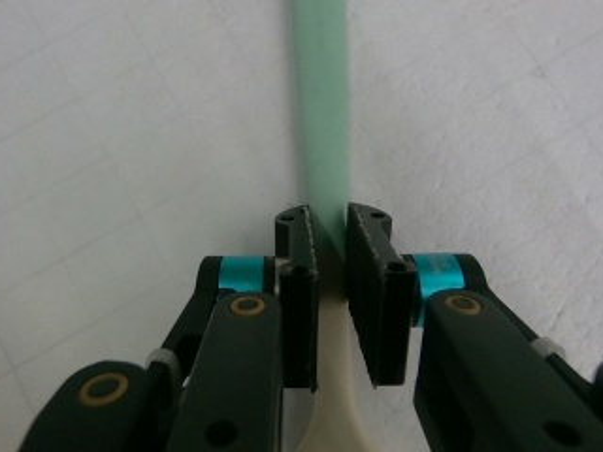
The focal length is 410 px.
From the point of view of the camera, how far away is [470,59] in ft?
0.388

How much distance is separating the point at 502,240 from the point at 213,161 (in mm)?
81

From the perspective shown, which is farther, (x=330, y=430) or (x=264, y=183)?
(x=264, y=183)

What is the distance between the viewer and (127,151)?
11.2 centimetres

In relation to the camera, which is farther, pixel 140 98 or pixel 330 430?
pixel 140 98

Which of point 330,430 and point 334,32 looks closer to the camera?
point 330,430

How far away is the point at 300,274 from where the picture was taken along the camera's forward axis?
7.2cm

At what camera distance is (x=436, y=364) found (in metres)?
0.065

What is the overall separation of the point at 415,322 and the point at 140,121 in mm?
90

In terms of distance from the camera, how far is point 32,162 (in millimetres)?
112

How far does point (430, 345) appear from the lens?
67 millimetres

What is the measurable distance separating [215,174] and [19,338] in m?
0.068

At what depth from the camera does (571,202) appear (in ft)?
0.373

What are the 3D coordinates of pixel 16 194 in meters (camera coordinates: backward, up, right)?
(-0.110, 0.009, -0.079)

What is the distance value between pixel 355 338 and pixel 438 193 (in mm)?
47

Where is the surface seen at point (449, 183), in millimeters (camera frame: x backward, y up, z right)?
(-113, 12, 40)

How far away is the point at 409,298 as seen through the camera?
2.83 inches

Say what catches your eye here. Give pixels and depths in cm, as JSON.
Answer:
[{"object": "cream blade", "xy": [340, 403], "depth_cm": 9.3}, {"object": "handle", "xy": [321, 113], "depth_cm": 11.5}]
